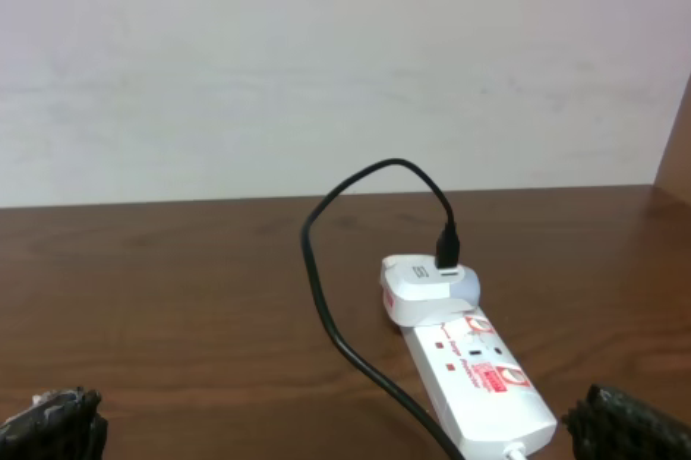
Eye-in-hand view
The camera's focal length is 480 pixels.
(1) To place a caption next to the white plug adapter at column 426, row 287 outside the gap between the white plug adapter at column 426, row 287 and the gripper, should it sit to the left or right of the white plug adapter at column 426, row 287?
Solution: right
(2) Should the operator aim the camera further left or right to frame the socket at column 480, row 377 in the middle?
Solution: right
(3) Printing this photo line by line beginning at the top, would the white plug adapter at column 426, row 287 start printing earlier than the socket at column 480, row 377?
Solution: yes
